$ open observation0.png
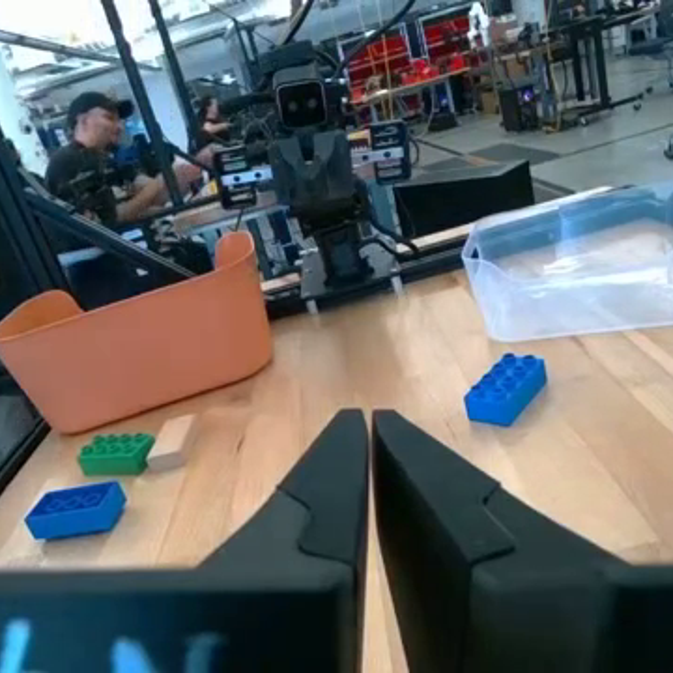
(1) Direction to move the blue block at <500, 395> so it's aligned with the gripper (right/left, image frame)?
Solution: left
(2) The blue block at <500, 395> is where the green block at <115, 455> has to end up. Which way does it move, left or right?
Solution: right
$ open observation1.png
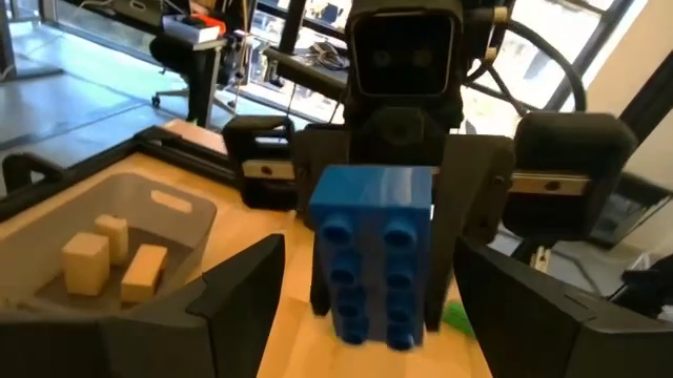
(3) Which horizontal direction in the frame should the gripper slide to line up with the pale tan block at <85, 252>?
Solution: left
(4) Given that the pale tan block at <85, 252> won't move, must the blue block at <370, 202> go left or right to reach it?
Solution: left
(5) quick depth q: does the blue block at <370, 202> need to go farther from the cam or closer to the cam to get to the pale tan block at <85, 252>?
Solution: farther
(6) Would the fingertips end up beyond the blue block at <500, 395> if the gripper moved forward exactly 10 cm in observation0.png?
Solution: No.
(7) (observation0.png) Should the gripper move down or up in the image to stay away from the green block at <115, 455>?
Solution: up
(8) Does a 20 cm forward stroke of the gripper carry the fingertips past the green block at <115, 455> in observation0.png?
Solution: No.
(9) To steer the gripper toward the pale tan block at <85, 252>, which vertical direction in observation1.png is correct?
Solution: down
